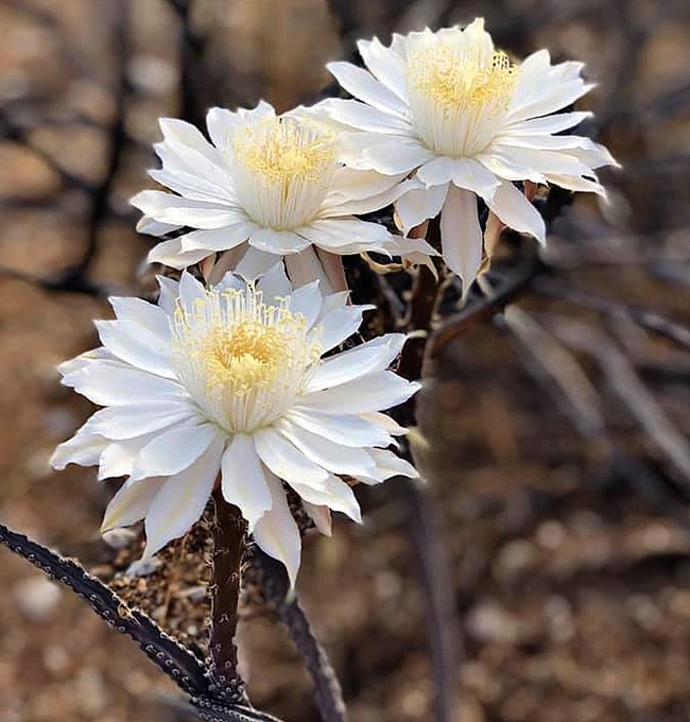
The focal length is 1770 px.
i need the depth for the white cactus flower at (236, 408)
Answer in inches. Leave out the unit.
15.1
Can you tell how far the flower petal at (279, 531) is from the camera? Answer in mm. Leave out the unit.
376
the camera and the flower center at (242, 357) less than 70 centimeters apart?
yes
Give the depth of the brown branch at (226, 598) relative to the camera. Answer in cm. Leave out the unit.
39.6
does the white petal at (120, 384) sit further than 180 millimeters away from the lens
yes
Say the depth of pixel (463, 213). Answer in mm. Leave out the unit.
411
